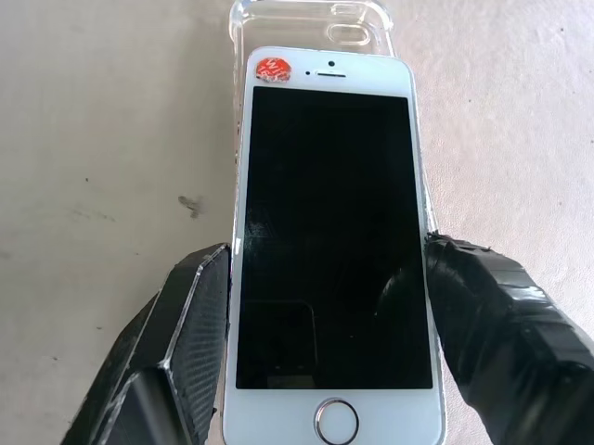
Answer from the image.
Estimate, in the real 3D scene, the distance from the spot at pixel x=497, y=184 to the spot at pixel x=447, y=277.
Approx. 6.5 centimeters.
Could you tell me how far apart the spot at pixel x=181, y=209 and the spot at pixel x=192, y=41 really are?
Approx. 6.3 centimeters.
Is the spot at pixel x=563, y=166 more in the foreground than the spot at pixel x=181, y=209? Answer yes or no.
No.
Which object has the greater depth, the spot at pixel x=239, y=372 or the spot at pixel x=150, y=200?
The spot at pixel x=150, y=200.
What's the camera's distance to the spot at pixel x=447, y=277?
Approx. 8.8 centimeters.
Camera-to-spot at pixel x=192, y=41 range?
Approx. 13.0 centimeters.
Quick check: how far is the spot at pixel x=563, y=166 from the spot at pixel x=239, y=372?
Approx. 14.2 centimeters.
